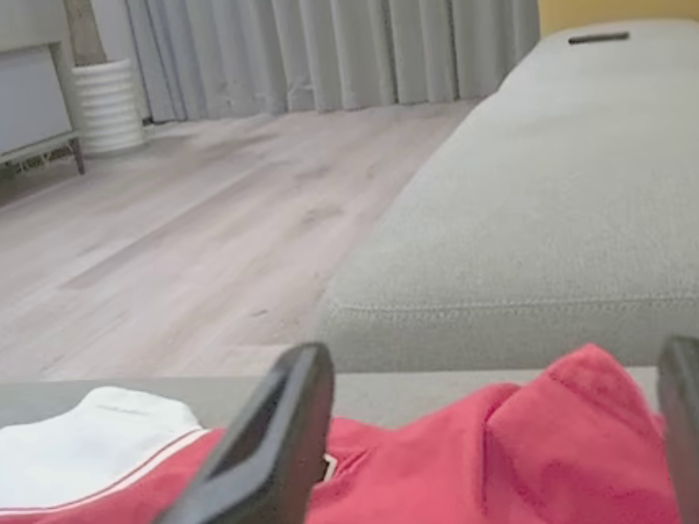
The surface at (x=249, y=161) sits 308 centimetres from the camera.
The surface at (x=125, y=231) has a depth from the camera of 238 centimetres.
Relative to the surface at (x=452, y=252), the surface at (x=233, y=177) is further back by 214 centimetres.
